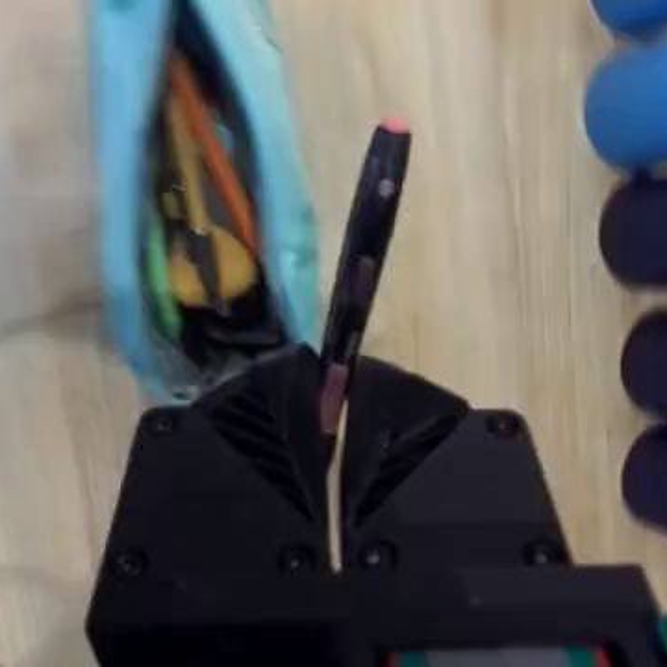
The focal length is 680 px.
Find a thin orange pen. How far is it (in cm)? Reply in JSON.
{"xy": [186, 89], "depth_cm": 32.0}
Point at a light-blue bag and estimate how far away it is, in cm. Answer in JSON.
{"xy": [128, 58], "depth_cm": 27.9}
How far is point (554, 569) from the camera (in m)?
0.112
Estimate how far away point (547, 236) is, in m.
0.422
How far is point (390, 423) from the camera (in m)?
0.163
